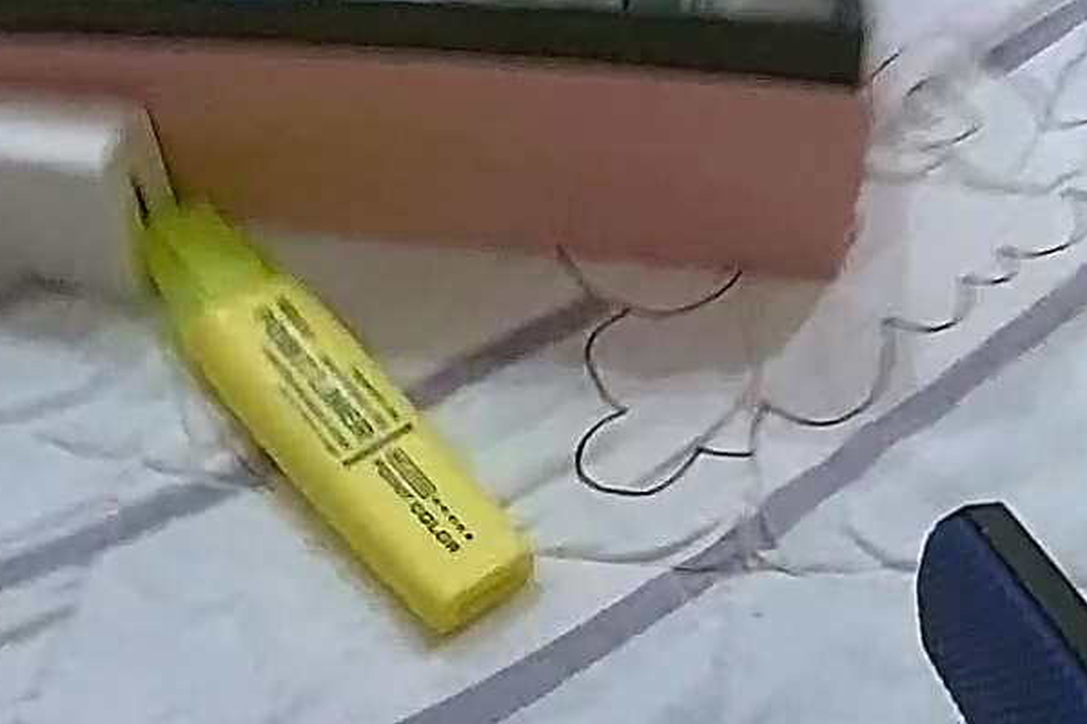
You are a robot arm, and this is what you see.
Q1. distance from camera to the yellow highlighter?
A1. Looks like 19.8cm.

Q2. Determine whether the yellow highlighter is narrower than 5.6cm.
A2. Yes

